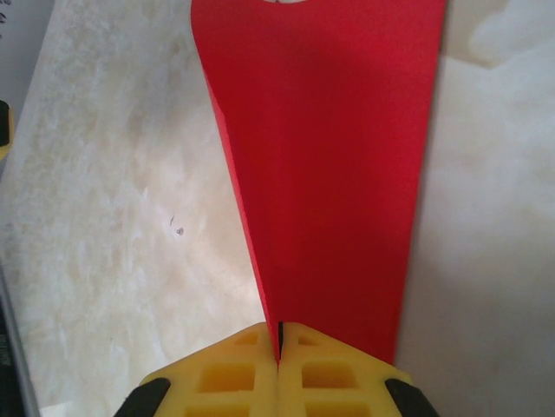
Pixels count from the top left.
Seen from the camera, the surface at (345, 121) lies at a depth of 0.11 meters.
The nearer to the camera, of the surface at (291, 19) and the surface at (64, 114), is the surface at (291, 19).
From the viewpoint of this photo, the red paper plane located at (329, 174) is 0.11 meters away.
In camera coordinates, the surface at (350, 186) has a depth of 0.10 meters.
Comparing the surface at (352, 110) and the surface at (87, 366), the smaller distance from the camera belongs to the surface at (352, 110).
